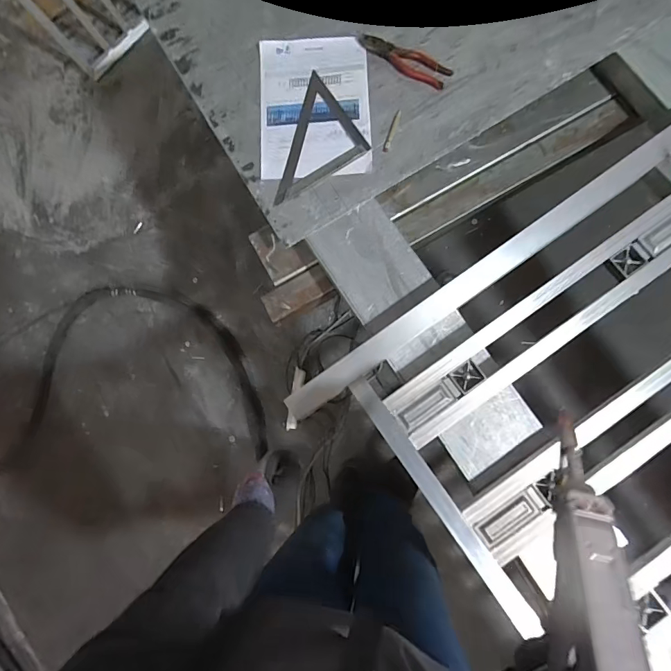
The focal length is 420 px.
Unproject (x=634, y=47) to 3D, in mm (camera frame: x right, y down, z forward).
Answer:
(556, -535, 774)

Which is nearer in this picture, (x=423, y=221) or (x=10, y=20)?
(x=423, y=221)

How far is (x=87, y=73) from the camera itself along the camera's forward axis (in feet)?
4.97

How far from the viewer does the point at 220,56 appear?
2.707 ft

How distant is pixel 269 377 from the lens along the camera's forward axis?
4.429 ft

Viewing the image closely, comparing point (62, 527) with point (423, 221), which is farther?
point (62, 527)

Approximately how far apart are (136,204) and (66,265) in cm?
31.9

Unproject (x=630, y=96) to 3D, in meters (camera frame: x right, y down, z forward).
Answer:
(0.566, -0.460, 0.800)

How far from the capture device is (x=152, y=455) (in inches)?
53.82

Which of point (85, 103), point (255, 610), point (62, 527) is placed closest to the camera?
point (255, 610)

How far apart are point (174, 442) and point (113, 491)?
10.01 inches

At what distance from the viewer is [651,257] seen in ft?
2.24

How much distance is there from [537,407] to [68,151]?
5.785ft

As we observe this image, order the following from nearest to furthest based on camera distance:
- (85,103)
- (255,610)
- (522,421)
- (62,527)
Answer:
1. (255,610)
2. (522,421)
3. (62,527)
4. (85,103)

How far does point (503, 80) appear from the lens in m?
0.78

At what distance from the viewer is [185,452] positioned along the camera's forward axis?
1.35 meters

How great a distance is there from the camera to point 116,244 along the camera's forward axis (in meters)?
1.45

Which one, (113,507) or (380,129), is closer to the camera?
(380,129)

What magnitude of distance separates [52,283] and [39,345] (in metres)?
0.21

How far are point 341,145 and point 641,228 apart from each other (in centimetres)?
53.3

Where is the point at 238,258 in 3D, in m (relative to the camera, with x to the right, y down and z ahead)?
(-0.328, -0.260, 1.414)

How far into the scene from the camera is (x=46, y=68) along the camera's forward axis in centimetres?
153.2

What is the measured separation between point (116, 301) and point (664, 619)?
1.54 meters
